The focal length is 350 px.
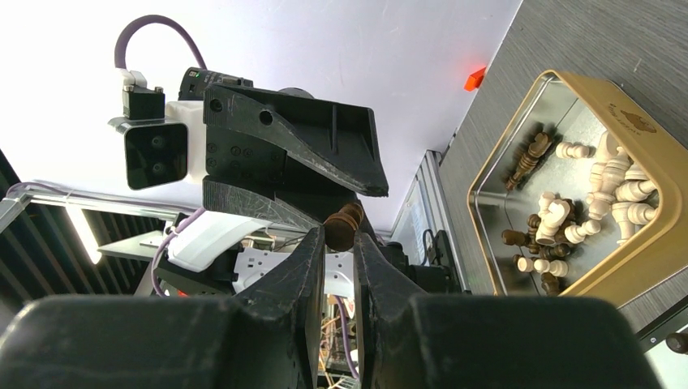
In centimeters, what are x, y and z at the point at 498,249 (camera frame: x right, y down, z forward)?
(17.0, 6.0, 39.0)

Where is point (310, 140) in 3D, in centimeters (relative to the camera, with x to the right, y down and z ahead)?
(-1.9, -3.0, 19.2)

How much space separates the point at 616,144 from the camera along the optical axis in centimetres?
28.4

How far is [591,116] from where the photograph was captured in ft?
1.072

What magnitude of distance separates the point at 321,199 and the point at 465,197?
414 millimetres

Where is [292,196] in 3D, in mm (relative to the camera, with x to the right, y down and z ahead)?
(-32, 1, 210)

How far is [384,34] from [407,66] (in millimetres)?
73

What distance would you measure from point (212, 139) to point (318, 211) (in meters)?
0.085

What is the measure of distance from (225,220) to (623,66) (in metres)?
0.426

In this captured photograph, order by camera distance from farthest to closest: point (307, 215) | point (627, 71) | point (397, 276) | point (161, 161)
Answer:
1. point (627, 71)
2. point (161, 161)
3. point (307, 215)
4. point (397, 276)

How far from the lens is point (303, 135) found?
0.623 ft

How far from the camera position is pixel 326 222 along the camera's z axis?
0.482ft

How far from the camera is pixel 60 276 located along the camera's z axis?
3046mm

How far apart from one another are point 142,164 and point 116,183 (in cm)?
73.4

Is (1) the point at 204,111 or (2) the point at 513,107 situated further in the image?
(2) the point at 513,107

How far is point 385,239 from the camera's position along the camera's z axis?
94.6 cm

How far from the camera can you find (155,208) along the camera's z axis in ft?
2.697

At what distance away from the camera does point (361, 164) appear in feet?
0.586

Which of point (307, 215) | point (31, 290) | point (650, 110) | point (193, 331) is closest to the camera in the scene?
point (193, 331)

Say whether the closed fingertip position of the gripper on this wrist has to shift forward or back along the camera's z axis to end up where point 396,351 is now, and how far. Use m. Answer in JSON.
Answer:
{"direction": "back", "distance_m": 0.104}

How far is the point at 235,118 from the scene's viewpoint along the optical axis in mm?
202

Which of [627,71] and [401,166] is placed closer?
[627,71]

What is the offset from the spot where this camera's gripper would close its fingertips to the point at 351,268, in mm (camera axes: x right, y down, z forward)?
(12, 96, 392)

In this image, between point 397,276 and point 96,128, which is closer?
point 397,276

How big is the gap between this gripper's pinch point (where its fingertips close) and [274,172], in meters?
0.095

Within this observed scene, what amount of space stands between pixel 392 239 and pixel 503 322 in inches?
35.38

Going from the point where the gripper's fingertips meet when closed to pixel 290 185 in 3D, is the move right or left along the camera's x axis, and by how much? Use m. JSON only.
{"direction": "left", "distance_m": 0.032}
